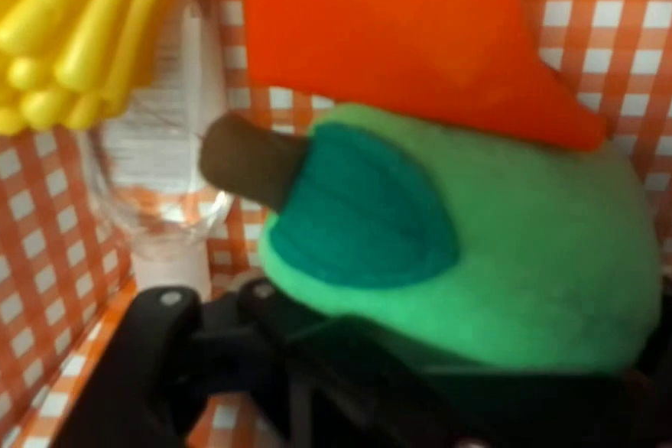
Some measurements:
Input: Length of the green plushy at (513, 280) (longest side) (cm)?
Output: ~7.4 cm
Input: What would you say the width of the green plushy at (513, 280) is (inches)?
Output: ~1.7 in
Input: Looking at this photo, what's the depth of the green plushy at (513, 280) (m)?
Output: ~0.097 m
